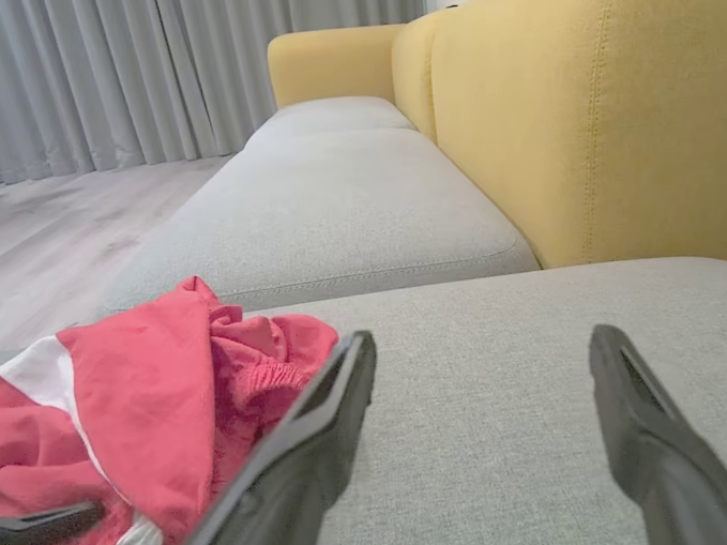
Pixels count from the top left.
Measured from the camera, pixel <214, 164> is 3.5 m away.
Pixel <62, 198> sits 3.1 m from the camera.
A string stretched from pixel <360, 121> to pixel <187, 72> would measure 2.2 m.
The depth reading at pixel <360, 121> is 1.8 m.
